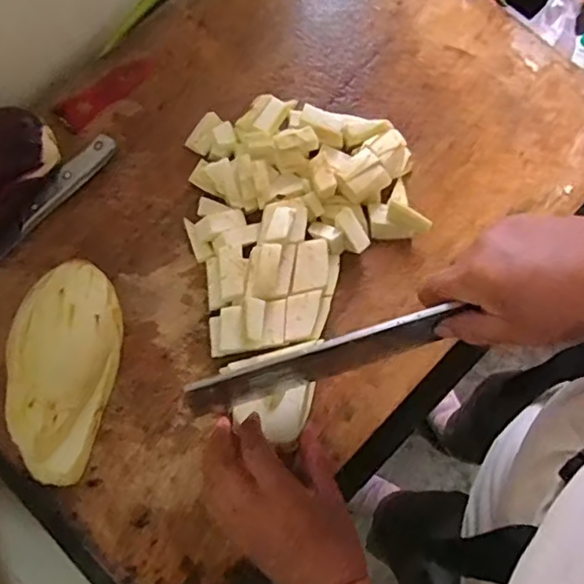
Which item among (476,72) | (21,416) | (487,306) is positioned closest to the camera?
(487,306)

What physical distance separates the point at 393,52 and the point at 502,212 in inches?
6.91

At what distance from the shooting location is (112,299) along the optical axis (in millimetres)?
451

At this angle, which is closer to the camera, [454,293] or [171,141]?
[454,293]

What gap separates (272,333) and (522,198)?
0.246 m

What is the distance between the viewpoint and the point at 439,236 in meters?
0.507

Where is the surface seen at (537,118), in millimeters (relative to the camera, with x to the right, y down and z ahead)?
(214, -152, 540)

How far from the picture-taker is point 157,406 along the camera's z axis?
45.3 centimetres

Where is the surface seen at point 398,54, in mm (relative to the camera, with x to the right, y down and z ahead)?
(95, -215, 545)

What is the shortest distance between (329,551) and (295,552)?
0.86 inches

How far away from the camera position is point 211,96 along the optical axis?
51.8 centimetres

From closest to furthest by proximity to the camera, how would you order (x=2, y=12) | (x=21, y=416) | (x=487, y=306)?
(x=487, y=306) < (x=21, y=416) < (x=2, y=12)

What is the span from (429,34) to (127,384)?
412mm

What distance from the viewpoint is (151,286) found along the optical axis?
47.6 cm

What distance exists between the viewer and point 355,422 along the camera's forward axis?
0.467 m

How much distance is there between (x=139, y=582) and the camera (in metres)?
0.421

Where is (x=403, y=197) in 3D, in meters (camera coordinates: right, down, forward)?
(0.093, -0.080, 0.508)

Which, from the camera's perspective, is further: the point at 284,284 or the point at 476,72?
the point at 476,72

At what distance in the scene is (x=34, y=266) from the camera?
1.525 ft

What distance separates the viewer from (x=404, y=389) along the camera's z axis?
474mm

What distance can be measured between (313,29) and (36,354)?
1.240ft

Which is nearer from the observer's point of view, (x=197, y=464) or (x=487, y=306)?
(x=487, y=306)

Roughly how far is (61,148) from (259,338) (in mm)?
244
